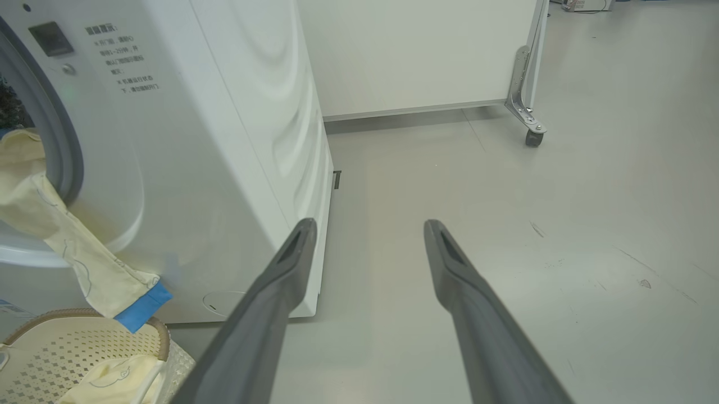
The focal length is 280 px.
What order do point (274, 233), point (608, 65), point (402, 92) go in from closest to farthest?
point (274, 233)
point (402, 92)
point (608, 65)

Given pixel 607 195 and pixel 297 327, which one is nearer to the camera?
pixel 297 327

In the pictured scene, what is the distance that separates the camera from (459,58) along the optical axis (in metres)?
0.77

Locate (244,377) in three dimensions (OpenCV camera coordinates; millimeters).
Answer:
(-22, 34, 52)

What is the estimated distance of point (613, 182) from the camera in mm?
648

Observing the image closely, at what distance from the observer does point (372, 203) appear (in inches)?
26.66

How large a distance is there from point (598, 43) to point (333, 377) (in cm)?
191.2

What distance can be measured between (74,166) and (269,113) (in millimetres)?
196

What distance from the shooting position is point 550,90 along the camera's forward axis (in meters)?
1.02

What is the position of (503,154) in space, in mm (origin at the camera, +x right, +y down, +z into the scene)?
(398, -132, 768)

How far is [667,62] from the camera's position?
1129mm

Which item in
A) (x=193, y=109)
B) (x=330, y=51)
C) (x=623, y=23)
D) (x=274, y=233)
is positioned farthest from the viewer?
(x=623, y=23)

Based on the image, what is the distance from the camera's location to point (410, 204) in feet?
2.17

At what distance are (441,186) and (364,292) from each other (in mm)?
342

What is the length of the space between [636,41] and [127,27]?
6.842 ft

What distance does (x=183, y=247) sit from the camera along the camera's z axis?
31.6 centimetres

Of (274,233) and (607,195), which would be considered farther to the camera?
(607,195)

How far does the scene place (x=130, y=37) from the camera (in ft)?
0.55

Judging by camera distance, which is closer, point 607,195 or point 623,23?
point 607,195

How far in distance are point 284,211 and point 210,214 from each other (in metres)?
0.09

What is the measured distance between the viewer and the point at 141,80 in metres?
0.18

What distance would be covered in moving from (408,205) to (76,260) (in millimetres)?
568

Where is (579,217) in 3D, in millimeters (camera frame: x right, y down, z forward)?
(470, 32, 585)
